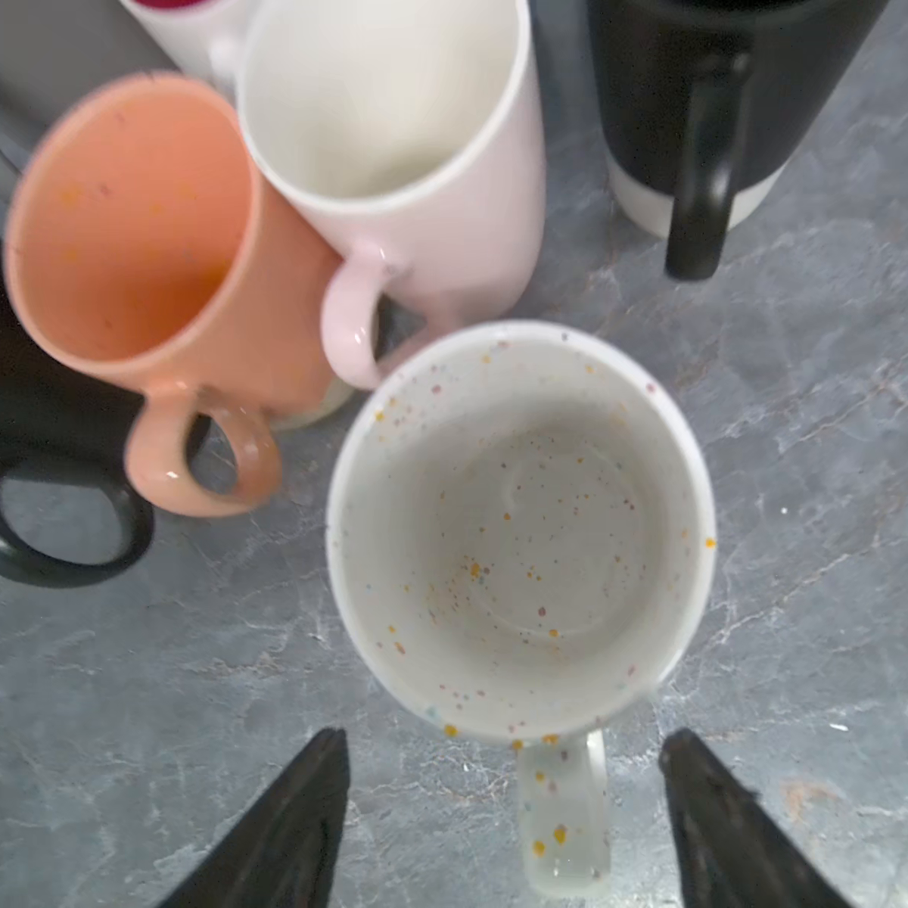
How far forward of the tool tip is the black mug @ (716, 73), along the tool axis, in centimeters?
8.9 cm ahead.
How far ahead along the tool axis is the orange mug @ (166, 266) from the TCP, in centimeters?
15.8 cm in the pointing direction.
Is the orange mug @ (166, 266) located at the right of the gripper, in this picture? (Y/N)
N
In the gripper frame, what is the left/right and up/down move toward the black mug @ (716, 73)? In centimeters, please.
You'd move 5.3 cm to the right and 11.1 cm up.
